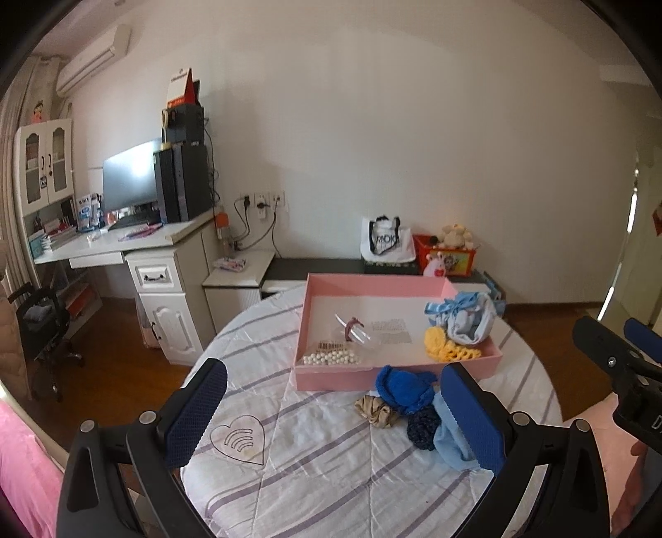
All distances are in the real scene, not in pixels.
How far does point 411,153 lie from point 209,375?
155.5cm

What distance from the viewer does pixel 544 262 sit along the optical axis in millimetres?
1641

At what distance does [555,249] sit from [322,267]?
1943mm

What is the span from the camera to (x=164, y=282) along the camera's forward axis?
3.415 feet

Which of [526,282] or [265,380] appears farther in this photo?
[526,282]

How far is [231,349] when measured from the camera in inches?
15.91

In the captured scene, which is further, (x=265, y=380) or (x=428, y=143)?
(x=428, y=143)

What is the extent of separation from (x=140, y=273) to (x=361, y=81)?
154.1 cm

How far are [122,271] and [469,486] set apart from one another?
8.122ft

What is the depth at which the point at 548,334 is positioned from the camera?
5.214ft

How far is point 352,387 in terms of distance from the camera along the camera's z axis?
1.120 ft

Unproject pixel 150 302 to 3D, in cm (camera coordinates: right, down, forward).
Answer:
(-94.2, 5.9, 109.5)

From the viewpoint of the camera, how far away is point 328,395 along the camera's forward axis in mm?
337

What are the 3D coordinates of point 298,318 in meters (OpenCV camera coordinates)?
(-0.069, 0.053, 0.486)

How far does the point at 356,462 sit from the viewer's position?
25.0 cm

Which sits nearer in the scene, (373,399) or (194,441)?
(194,441)

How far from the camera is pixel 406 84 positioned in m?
1.098
